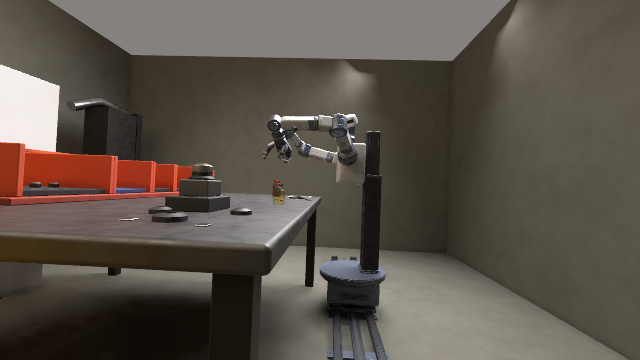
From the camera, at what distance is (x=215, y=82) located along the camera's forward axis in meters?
3.826

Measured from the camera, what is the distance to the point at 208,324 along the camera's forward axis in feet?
5.189

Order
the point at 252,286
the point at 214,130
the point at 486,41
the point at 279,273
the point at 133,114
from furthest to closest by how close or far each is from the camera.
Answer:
the point at 214,130 → the point at 133,114 → the point at 486,41 → the point at 279,273 → the point at 252,286

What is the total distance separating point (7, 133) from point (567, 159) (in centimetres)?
378.3

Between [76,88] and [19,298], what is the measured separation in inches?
92.47

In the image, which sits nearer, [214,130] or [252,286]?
[252,286]

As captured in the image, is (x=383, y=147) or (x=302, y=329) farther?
(x=383, y=147)

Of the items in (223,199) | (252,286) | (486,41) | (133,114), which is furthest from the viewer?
(133,114)

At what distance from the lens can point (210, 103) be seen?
382.1 centimetres

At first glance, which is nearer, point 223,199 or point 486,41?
point 223,199

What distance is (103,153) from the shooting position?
2.780 m

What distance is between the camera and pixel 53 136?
2.151 m

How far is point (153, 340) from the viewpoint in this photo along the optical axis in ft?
4.602

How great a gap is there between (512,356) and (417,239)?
90.01 inches

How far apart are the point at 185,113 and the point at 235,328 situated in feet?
13.135

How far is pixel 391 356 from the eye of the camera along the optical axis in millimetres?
1348

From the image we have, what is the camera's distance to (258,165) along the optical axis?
3.769 m

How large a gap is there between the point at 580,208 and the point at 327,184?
2.534 metres

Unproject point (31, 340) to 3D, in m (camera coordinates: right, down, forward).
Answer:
(-1.446, 0.804, 1.362)

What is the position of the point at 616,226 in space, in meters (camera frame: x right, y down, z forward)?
(1.624, 0.255, 1.488)

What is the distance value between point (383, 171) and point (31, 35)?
3.998 m

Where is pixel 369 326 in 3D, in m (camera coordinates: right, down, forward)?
(0.284, 0.840, 1.558)

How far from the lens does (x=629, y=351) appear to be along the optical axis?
1.400m
